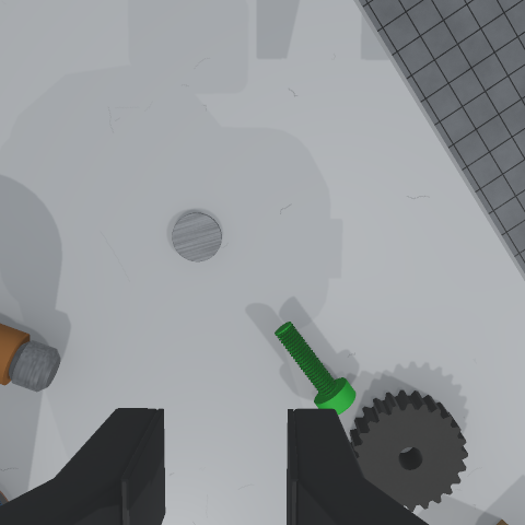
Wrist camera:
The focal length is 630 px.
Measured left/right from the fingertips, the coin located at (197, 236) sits 2 cm left.
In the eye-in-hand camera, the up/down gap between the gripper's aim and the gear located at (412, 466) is 5 cm down.
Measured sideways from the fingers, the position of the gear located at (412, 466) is 6 cm right.
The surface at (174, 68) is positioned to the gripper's left.
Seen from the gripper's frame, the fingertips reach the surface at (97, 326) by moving 6 cm left, 0 cm up and 12 cm forward.
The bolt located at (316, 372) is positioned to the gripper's right.
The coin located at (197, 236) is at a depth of 23 cm.
